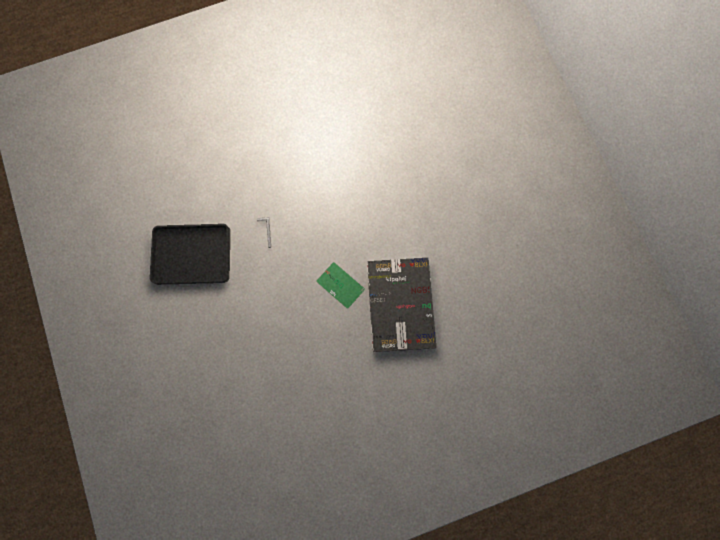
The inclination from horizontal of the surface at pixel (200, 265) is 0 deg.
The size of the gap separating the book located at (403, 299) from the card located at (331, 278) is 0.8 centimetres.
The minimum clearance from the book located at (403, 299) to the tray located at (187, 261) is 27.8 centimetres.
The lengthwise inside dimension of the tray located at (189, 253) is 14.7 centimetres.
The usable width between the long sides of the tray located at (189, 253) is 11.2 centimetres.
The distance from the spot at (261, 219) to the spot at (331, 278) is 19.0 centimetres.
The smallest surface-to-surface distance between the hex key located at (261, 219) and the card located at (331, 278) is 11.5 centimetres.
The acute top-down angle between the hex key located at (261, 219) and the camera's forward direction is 3 deg.
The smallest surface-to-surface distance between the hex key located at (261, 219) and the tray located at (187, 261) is 5.8 centimetres.
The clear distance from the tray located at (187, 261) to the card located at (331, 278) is 17.6 centimetres.
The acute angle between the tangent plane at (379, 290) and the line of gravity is 90 deg.
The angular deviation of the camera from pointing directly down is 12 deg.
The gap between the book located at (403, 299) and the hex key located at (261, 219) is 19.7 centimetres.
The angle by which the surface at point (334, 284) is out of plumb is 90 deg.
